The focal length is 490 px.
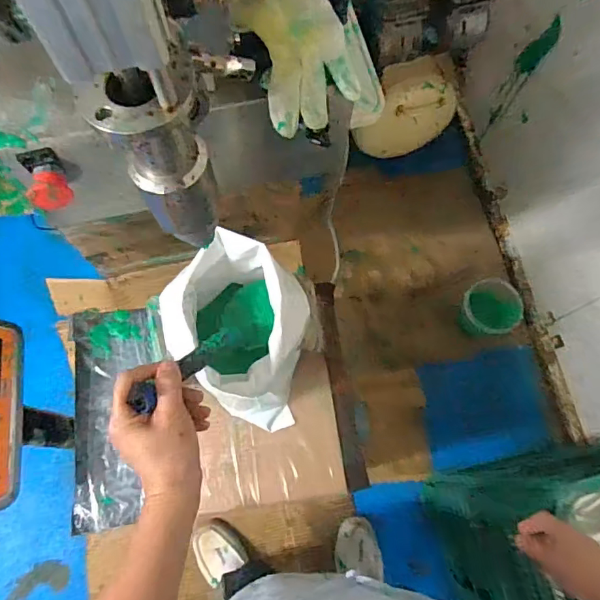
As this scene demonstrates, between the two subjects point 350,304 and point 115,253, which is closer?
point 115,253

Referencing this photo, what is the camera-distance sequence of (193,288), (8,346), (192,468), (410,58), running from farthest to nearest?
(410,58)
(8,346)
(193,288)
(192,468)

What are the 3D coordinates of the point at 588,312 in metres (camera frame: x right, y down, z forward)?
(0.663, 0.028, 1.162)

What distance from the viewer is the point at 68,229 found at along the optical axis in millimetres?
901

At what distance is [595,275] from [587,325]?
0.411 ft

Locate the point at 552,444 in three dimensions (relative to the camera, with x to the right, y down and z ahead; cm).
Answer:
(57.9, 33.2, 116.9)

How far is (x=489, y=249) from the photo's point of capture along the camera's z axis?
1405mm

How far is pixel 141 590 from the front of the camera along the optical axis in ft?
1.143

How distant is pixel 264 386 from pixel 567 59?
1.040 meters

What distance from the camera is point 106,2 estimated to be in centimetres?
14.8

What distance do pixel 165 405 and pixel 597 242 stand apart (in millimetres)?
1053

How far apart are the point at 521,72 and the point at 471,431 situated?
0.896 meters

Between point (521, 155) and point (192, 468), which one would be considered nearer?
point (192, 468)

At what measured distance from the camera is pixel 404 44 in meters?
1.063

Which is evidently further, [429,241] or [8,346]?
[429,241]

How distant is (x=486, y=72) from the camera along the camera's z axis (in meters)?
1.349

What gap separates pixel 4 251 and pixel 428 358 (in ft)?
3.825

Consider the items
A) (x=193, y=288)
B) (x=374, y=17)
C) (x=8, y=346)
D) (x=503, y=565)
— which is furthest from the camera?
(x=374, y=17)

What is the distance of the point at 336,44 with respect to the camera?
1.392 ft

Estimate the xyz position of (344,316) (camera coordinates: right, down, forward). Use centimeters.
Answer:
(11.5, 4.2, 128.8)

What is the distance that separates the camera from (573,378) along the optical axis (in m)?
1.253

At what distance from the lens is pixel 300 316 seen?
557 mm

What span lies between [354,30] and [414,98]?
0.607 m
